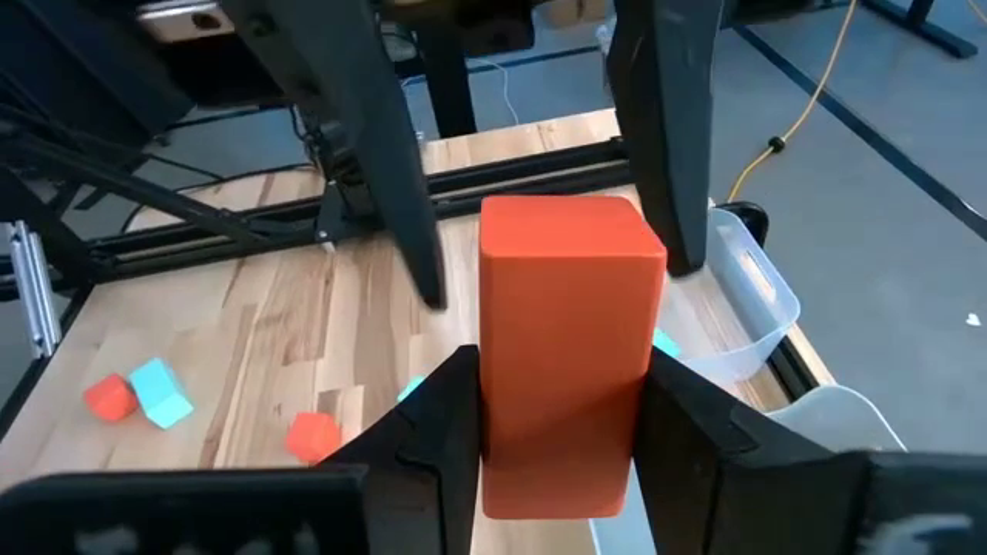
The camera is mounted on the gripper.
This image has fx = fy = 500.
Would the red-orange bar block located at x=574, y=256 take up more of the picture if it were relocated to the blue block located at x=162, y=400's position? no
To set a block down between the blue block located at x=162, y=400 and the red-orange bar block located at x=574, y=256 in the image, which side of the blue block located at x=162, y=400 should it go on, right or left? right
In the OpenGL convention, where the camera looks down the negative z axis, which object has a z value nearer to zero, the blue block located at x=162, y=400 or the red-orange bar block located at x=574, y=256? the red-orange bar block
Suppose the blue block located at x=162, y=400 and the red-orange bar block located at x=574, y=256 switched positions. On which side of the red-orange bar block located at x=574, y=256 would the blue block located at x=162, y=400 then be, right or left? right
